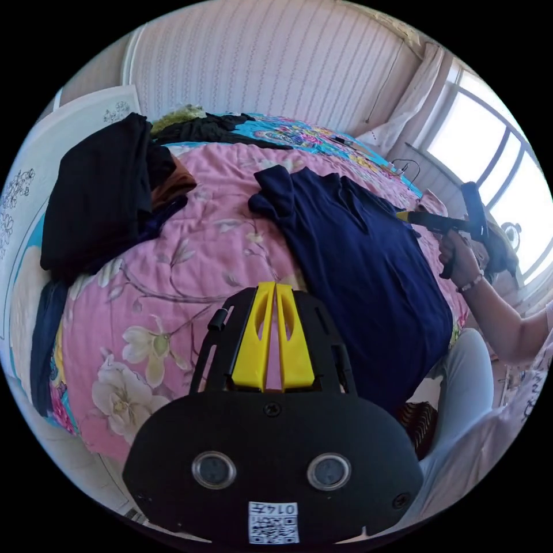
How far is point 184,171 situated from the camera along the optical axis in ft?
0.807

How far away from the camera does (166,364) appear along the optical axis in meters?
0.145

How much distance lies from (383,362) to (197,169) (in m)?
0.585

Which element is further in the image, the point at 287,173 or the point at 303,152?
the point at 303,152

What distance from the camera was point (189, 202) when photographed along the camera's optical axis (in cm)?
27.1

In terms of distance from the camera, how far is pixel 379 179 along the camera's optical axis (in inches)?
25.60

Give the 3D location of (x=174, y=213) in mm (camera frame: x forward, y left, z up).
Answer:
(255, 200, 129)

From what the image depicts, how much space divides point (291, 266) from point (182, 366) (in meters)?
0.201

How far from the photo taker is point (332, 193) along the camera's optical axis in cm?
40.9

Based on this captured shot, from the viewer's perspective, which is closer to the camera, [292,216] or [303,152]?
[292,216]

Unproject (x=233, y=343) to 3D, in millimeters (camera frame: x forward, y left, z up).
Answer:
(74, 23, -30)

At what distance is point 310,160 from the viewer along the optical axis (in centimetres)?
49.9

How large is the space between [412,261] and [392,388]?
0.331 metres

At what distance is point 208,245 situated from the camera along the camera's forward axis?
0.233m

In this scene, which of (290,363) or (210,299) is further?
(210,299)

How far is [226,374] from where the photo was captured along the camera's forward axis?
6.1cm

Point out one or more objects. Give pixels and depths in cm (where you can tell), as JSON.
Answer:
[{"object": "white headboard", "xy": [34, 172]}, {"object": "bright patterned blanket", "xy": [299, 133]}, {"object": "dark blue short-sleeved shirt", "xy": [358, 258], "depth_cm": 29.5}, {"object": "window", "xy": [496, 162]}, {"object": "pink floral bedcover", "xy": [190, 258], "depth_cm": 21.5}]

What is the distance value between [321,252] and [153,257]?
27.7cm
